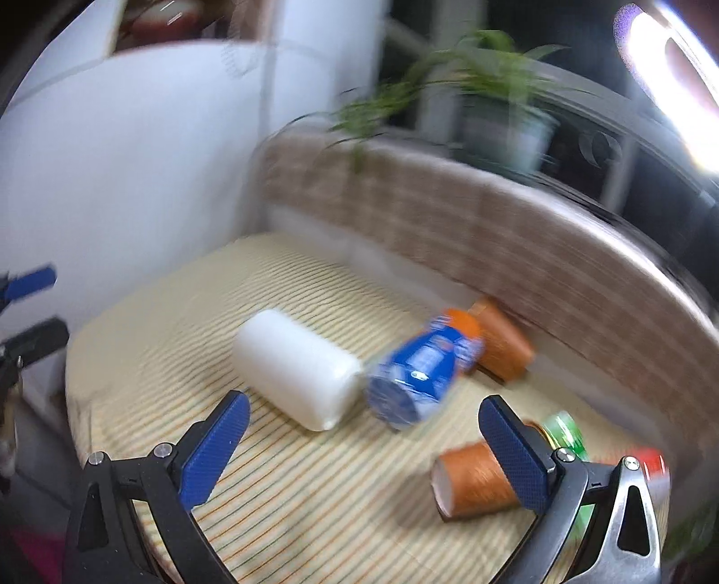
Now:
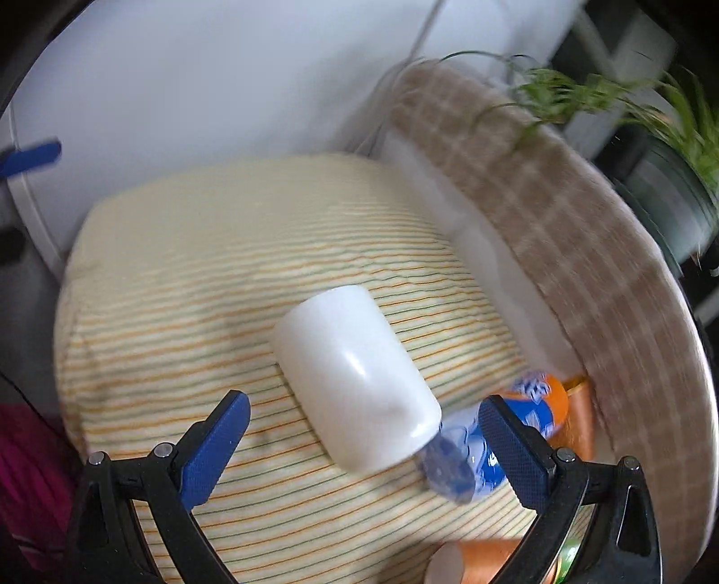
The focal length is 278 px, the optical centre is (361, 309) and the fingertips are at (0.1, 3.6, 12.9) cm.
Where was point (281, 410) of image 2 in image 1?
[260, 416]
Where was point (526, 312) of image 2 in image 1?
[420, 282]
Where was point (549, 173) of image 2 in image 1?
[383, 176]
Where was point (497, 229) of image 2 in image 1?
[371, 237]
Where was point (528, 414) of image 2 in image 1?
[435, 338]
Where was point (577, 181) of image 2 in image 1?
[401, 169]
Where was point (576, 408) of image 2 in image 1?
[489, 322]
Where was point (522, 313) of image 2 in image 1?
[417, 284]
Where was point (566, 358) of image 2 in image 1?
[467, 295]
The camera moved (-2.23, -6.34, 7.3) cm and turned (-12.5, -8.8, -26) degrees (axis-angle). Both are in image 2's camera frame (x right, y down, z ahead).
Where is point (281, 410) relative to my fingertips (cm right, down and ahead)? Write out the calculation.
Match in image 1: (260, 416)
Lens distortion: significant, but it mostly cancels in the depth
Without the rotation = (260, 416) rotated by (12.5, 8.8, 26) degrees = (288, 309)
Disparity in y = 309 − 410 = -101 px
Pixels from centre = 309 − 309 = 0 px
Depth = (focal length × move down − pixels from centre × move ahead) ÷ disparity = (278 × (-6.34) − 0 × 7.3) ÷ (-101) = (-1762.52 − 0) ÷ (-101) = -1762.52 ÷ (-101) = 17.5 cm
Right of the camera ≈ -5.4 cm
Down from the camera ≈ 6.8 cm
From the fingertips = (right, down, depth) − fingertips = (-5.4, 6.8, 17.5) − (0.1, 3.6, 12.9) = (-5.5, 3.2, 4.6) cm
Between the fingers? no
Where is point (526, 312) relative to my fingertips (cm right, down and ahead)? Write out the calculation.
Match in image 1: (420, 282)
Lens distortion: significant, but it mostly cancels in the depth
Without the rotation = (420, 282) rotated by (12.5, 8.8, 26) degrees = (489, 260)
Disparity in y = 260 − 312 = -52 px
Pixels from centre = 260 − 309 = -49 px
Depth = (focal length × move down − pixels from centre × move ahead) ÷ disparity = (278 × (-6.34) − (-49) × 7.3) ÷ (-52) = (-1762.52 − (-357.7)) ÷ (-52) = -1404.82 ÷ (-52) = 27.0 cm
Right of the camera ≈ 18.4 cm
Down from the camera ≈ 0.3 cm
From the fingertips = (right, down, depth) − fingertips = (18.4, 0.3, 27.0) − (0.1, 3.6, 12.9) = (18.3, -3.3, 14.1) cm
Between the fingers? no
